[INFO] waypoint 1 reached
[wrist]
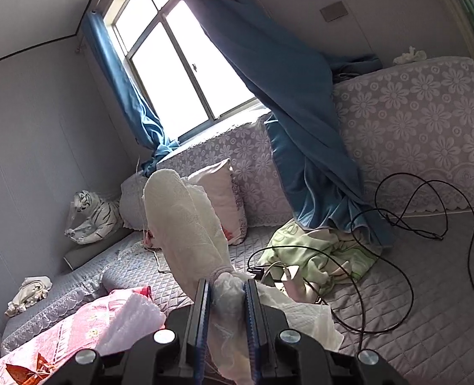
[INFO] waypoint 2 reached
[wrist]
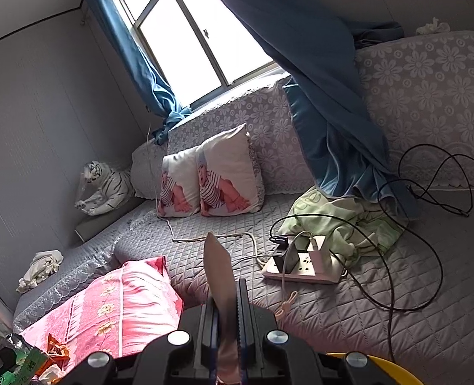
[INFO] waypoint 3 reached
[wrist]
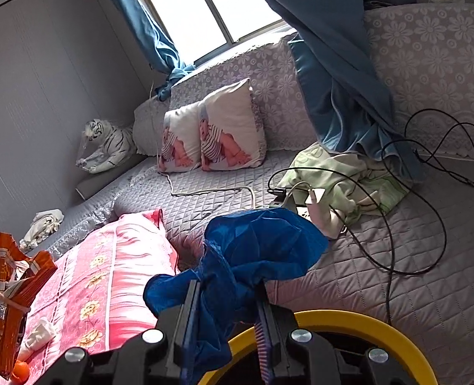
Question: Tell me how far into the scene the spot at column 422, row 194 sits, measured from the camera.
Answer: 0.491 m

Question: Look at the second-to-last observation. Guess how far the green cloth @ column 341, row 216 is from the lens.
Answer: 0.594 m

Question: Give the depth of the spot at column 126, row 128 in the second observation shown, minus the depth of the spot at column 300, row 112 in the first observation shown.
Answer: 1.763 m

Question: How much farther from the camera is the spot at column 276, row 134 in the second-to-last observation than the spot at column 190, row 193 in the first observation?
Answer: 0.908 m

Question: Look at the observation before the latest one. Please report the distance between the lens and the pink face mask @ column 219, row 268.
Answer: 0.105 m

